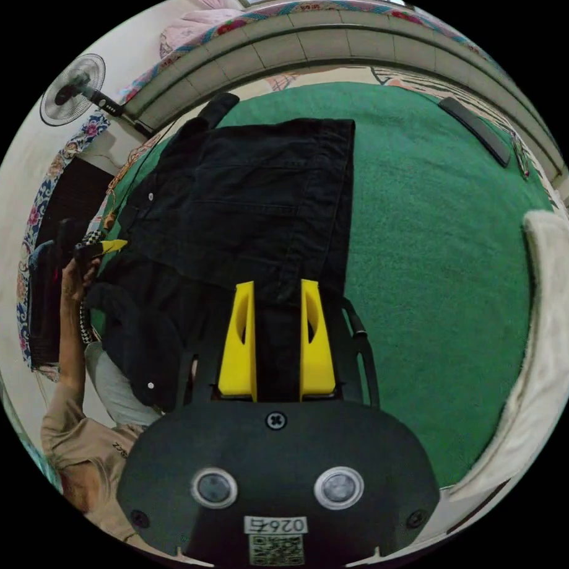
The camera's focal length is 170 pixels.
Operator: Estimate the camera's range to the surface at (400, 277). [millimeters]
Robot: 164
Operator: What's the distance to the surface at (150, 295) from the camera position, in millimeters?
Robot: 276
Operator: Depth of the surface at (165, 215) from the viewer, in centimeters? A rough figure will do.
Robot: 29
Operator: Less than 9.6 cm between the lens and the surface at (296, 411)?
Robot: yes
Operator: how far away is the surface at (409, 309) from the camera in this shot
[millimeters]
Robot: 157
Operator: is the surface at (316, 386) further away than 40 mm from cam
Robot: yes
